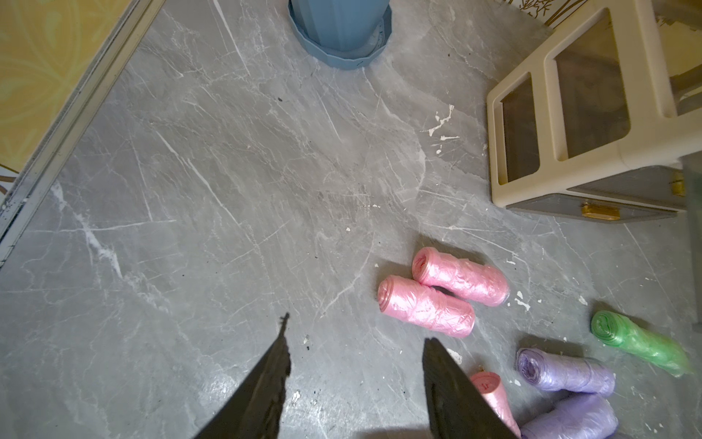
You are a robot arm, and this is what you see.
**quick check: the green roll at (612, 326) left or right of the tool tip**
right

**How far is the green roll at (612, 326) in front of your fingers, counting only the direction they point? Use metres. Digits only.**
0.147

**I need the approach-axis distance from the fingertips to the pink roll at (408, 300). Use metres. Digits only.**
0.119

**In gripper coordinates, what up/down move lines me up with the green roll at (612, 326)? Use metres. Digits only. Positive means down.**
0.165

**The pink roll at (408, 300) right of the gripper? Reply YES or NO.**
YES.

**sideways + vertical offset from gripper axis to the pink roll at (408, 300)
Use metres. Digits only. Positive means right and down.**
(0.055, 0.095)

